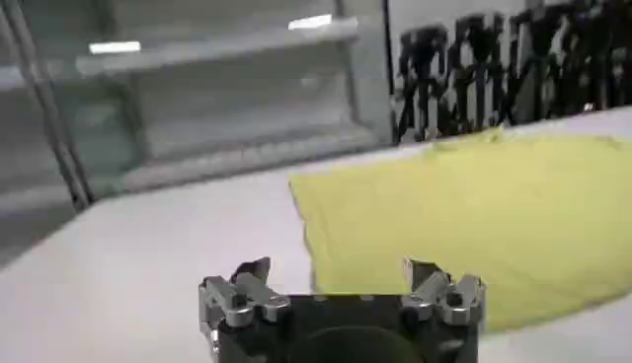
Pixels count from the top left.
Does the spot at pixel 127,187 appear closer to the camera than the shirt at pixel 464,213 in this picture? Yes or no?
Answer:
No.
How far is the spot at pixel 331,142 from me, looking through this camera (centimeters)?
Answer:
110.7 cm from the camera.
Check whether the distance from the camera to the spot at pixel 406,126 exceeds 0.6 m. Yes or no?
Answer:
Yes.
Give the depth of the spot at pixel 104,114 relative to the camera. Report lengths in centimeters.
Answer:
112.3 cm or so.
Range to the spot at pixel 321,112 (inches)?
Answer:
Maybe 57.0 in.
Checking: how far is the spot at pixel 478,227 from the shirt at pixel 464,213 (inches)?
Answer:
About 1.4 in.
